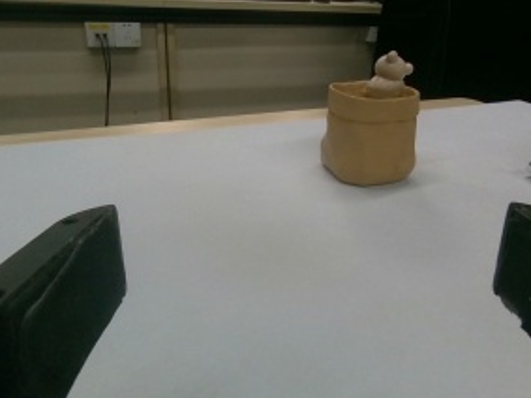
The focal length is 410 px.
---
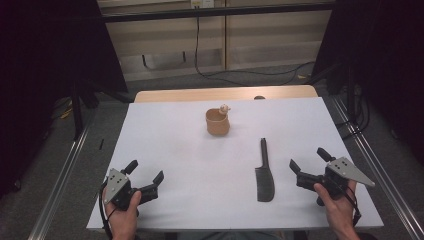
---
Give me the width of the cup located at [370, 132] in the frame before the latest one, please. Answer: Something like 0.077 meters.
